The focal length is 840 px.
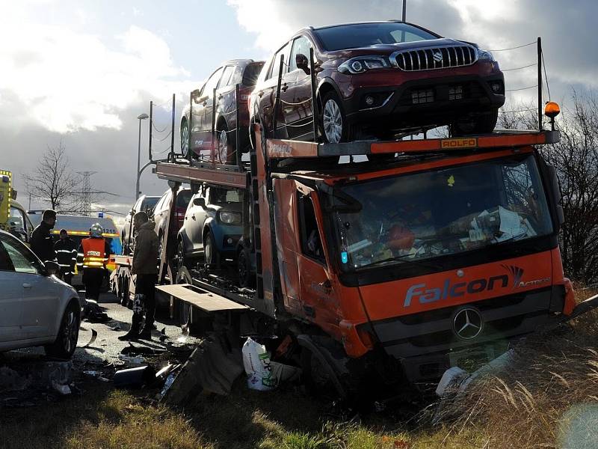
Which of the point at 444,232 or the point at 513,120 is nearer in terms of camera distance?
the point at 444,232

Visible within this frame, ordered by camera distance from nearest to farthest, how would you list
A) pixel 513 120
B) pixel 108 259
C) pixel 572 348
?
pixel 572 348 < pixel 108 259 < pixel 513 120

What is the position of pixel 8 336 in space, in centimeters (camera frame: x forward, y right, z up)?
(871, -302, -116)

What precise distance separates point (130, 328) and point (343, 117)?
6.59 metres

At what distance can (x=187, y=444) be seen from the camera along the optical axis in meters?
6.37

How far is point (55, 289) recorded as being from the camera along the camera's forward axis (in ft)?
32.6

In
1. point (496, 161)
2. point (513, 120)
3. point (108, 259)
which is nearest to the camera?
point (496, 161)

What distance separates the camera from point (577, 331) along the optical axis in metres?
7.47

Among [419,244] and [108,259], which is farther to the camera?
[108,259]

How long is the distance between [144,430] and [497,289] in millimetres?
3209

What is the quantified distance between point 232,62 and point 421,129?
4.13m

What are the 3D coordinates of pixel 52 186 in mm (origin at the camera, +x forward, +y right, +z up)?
(51438, -15124, 2318)

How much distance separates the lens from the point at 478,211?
744 cm

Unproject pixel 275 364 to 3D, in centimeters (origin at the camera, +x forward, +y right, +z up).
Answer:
(841, -24, -141)

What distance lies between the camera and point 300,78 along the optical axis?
8984 mm

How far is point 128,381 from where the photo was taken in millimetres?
8484

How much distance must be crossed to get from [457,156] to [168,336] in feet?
22.0

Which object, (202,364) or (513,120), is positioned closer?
(202,364)

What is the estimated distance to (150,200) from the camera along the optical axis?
19.2m

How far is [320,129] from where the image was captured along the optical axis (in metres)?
8.24

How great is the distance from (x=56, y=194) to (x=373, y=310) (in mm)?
47042

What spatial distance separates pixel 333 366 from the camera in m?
7.24

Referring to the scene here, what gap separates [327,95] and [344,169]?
0.91 metres
